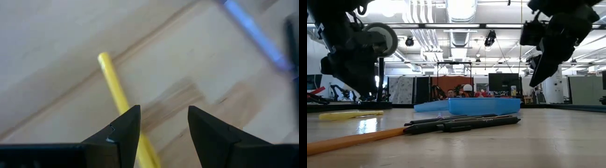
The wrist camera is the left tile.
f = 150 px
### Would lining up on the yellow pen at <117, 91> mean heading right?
no

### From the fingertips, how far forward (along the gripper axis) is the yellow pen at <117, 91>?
3.3 centimetres

